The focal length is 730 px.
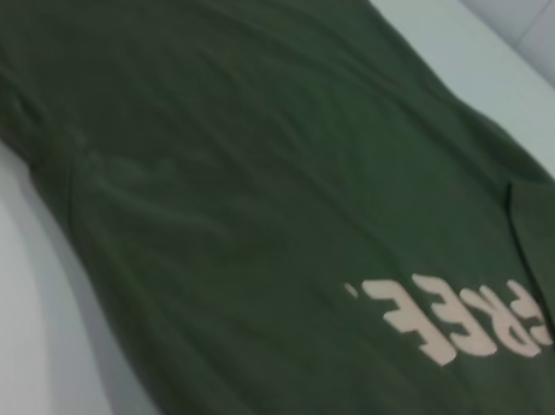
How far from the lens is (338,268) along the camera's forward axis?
0.37 meters

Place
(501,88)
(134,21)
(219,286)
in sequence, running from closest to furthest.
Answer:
1. (219,286)
2. (134,21)
3. (501,88)

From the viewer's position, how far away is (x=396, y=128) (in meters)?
0.57

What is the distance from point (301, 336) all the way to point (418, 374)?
63 mm

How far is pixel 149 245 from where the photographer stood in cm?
30.5

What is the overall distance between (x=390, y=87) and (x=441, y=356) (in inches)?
12.55

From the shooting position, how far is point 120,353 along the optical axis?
0.857 feet

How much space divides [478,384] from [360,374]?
0.261 feet

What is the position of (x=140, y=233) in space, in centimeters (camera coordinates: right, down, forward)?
(-5.8, 1.1, 30.7)

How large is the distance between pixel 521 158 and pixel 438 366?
1.000 ft

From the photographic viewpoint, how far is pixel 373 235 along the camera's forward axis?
419mm

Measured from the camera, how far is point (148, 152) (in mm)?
364

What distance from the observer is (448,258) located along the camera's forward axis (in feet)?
1.47

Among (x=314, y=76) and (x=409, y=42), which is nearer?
(x=314, y=76)

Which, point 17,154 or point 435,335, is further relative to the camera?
point 435,335

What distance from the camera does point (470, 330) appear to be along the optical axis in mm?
396

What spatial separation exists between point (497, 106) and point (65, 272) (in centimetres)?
60.8

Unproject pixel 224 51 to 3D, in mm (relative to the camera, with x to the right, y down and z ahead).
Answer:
(-37, -108, 512)

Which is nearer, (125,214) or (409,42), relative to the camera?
(125,214)

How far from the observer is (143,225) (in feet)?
1.03

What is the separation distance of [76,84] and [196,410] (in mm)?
200

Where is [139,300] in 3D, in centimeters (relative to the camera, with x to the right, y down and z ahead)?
(-5.2, 3.5, 27.2)

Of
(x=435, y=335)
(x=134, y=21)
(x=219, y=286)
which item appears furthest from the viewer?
(x=134, y=21)
